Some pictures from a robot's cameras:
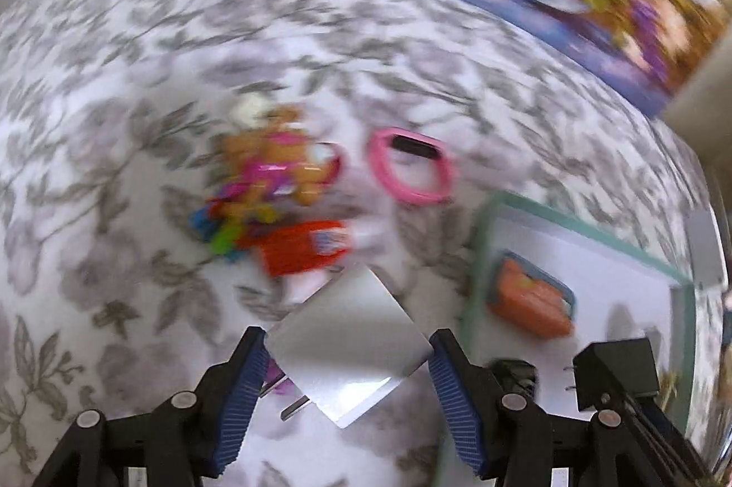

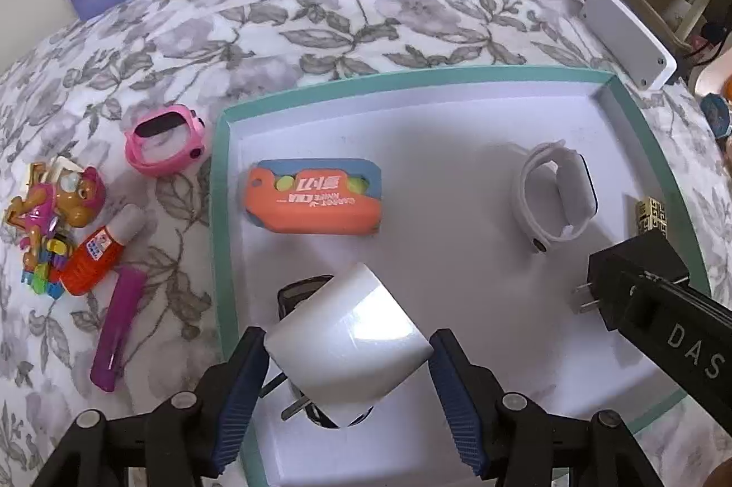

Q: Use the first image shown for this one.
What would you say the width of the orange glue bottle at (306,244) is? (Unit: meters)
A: ~0.027 m
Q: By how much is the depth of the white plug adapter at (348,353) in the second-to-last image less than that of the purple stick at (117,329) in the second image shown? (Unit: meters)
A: 0.069 m
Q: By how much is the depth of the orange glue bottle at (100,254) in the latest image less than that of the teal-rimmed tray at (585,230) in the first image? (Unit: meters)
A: 0.042 m
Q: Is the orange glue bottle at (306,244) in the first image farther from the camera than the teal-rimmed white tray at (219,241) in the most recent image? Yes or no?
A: yes
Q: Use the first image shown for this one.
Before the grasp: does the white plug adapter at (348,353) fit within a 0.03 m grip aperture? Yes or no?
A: no
